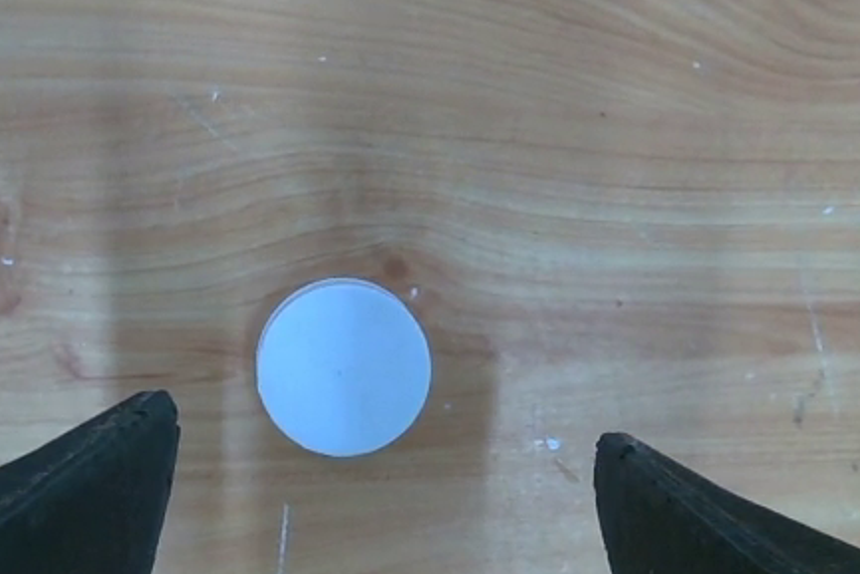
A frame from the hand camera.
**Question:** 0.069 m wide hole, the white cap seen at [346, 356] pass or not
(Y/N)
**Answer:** Y

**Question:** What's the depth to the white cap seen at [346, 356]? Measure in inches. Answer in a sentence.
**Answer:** The white cap seen at [346, 356] is at a depth of 7 in.

